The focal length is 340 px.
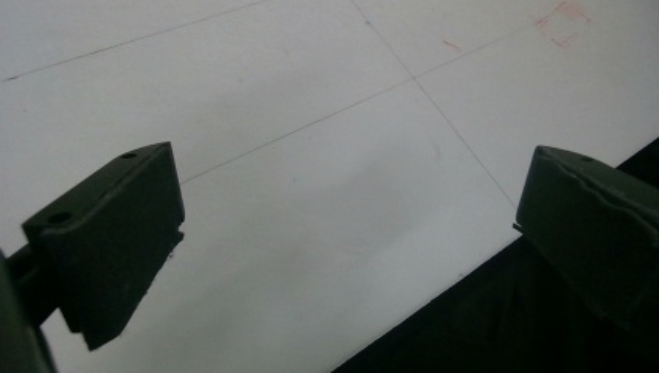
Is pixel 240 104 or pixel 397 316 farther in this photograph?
pixel 240 104

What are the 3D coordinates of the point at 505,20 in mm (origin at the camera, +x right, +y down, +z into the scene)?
(125, -118, 237)

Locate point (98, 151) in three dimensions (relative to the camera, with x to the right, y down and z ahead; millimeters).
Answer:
(-111, -17, 161)

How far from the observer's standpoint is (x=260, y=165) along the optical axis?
170 mm

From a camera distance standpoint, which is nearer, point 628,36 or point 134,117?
point 134,117

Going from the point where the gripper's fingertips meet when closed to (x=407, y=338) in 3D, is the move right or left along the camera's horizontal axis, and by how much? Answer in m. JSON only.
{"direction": "right", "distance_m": 0.030}

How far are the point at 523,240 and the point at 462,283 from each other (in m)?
0.04

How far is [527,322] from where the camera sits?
0.516ft

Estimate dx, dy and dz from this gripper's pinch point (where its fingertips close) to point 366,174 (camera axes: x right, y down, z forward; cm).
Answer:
(1.4, -0.2, 6.9)

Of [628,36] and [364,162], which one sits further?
[628,36]

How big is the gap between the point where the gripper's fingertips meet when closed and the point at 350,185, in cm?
6.5

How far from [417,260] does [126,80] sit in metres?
0.18

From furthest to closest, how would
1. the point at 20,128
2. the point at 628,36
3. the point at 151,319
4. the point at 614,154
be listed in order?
1. the point at 628,36
2. the point at 614,154
3. the point at 20,128
4. the point at 151,319

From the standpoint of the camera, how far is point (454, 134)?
0.19 metres

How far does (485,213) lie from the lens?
0.584 ft

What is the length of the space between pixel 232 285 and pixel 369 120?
11.2cm

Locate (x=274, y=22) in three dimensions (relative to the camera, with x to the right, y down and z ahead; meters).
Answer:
(-0.034, -0.101, 0.207)

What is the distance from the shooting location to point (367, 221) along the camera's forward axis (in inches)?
6.57

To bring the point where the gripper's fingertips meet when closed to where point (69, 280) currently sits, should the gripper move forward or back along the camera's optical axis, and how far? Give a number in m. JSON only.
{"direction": "back", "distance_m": 0.051}

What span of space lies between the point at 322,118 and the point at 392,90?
0.157 ft

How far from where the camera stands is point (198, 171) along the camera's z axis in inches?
6.46

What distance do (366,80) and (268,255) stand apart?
11.6cm

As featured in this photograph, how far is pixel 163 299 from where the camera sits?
141mm

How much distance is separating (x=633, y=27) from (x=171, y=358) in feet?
1.21

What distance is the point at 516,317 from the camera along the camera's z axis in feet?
0.52

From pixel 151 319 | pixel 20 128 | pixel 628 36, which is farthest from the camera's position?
pixel 628 36

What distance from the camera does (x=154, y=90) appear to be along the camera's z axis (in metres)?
0.18
